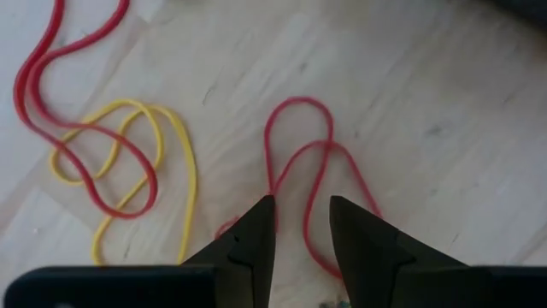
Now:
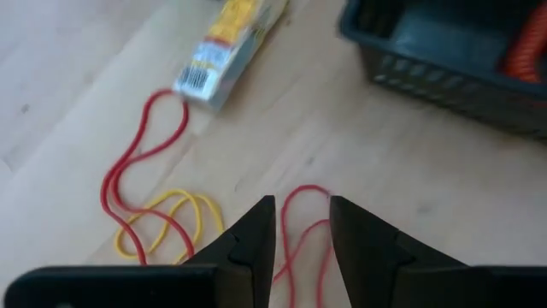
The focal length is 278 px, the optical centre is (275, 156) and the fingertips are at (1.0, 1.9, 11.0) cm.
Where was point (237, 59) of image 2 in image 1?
out of view
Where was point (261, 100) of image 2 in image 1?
out of view
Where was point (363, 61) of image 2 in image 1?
out of view
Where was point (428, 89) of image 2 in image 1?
out of view
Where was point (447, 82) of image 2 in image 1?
out of view
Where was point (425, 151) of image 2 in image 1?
[445, 62]
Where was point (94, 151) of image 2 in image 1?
out of view
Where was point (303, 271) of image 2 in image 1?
[289, 199]
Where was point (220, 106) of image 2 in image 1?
out of view
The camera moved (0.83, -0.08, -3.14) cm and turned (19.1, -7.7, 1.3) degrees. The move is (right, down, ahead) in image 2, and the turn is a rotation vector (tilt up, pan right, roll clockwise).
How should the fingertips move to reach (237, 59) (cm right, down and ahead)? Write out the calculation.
Same point in image 1: out of view, so can't triangulate
Depth by eye ≈ 15.7 cm
Right of the camera = (x - centre x) * depth / focal length = (237 - 275) * 15.7 / 278 = -2.1 cm
Down from the camera = (y - centre y) * depth / focal length = (59 - 156) * 15.7 / 278 = -5.5 cm
Offset = (right, down, depth) - fingertips = (-2.1, -5.5, 15.7) - (1.0, 1.9, 11.0) = (-3.1, -7.4, 4.7) cm
Between the fingers? no
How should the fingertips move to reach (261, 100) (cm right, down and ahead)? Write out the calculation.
Same point in image 1: out of view, so can't triangulate
Depth by eye ≈ 16.7 cm
Right of the camera = (x - centre x) * depth / focal length = (261 - 275) * 16.7 / 278 = -0.8 cm
Down from the camera = (y - centre y) * depth / focal length = (100 - 156) * 16.7 / 278 = -3.4 cm
Offset = (right, down, depth) - fingertips = (-0.8, -3.4, 16.7) - (1.0, 1.9, 11.0) = (-1.8, -5.3, 5.7) cm
Between the fingers? no
